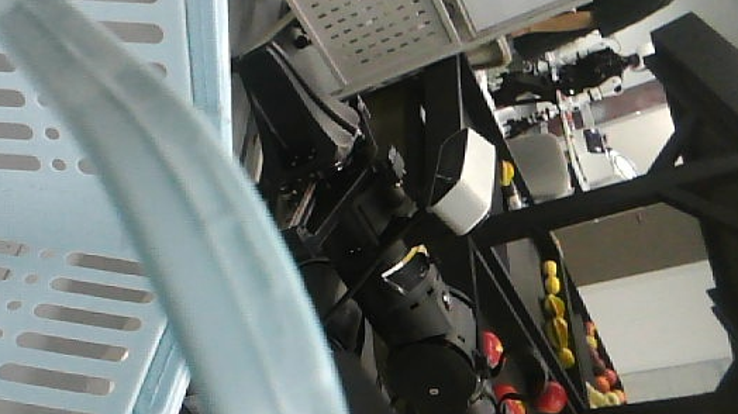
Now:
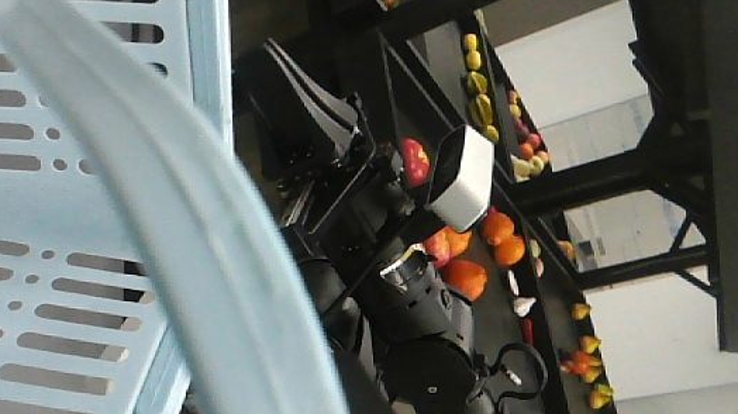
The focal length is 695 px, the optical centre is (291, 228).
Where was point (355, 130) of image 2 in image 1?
moved
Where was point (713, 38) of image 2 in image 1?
out of view
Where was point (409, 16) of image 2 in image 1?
[497, 227]
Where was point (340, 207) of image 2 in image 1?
moved
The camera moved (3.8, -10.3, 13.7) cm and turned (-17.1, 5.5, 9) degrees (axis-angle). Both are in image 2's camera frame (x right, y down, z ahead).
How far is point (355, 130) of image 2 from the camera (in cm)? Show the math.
Same point in image 1: it moved, so can't triangulate
Estimated depth: about 41.6 cm
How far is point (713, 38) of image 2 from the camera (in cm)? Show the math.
Same point in image 1: out of view, so can't triangulate
Estimated depth: about 114.2 cm
